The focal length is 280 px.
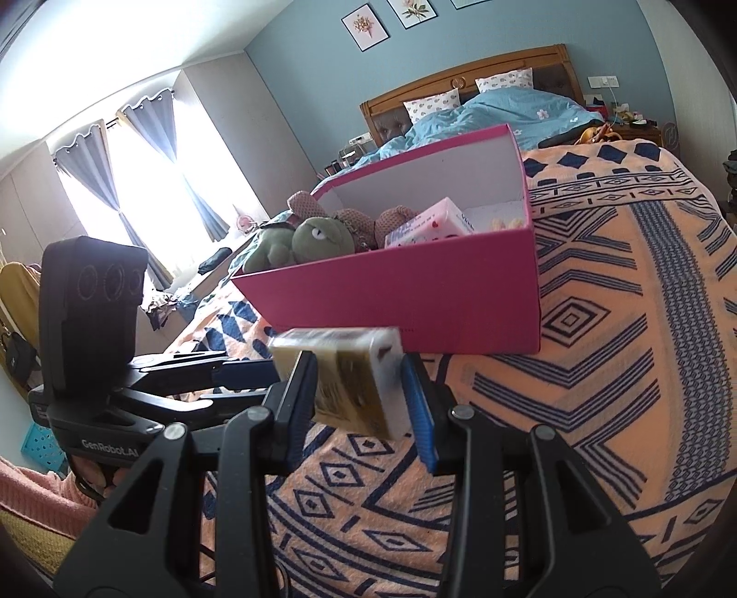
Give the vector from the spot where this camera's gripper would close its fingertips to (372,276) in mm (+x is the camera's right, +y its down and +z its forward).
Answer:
(9, -44, 50)

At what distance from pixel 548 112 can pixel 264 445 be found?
173.2cm

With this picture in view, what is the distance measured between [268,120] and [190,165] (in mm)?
921

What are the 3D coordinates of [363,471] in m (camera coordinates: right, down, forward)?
(0.004, 0.126, 0.166)

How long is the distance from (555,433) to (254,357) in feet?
1.123

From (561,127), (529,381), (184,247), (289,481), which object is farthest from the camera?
(184,247)

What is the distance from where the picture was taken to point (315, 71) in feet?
6.673

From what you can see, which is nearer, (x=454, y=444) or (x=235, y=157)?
(x=454, y=444)

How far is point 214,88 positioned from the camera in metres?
1.939

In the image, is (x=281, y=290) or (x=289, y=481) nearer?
(x=289, y=481)

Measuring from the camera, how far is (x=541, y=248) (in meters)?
0.239

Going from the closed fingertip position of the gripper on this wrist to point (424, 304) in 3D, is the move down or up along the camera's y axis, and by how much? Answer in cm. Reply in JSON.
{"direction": "up", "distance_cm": 2.6}

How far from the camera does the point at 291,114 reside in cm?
250.5

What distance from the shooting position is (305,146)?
2.727 metres

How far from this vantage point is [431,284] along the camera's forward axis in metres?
0.162

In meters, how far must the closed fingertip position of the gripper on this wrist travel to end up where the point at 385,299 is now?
0.069

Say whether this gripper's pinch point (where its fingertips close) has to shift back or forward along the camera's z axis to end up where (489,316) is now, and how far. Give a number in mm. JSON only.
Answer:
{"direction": "forward", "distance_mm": 30}

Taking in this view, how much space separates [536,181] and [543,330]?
26.6 centimetres

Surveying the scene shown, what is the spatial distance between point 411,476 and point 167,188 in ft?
8.929

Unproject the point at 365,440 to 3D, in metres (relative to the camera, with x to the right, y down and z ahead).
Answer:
(0.006, 0.112, 0.187)

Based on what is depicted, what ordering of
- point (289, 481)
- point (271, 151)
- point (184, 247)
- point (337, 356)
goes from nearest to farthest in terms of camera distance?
point (337, 356)
point (289, 481)
point (184, 247)
point (271, 151)

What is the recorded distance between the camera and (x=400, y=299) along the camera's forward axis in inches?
7.23

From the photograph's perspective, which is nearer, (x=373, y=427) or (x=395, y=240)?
(x=373, y=427)

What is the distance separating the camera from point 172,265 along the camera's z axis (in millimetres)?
2119

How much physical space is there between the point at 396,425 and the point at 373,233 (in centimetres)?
26.2

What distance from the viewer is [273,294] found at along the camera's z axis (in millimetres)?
263

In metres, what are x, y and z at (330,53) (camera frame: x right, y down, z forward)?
(-0.234, -2.068, 1.842)
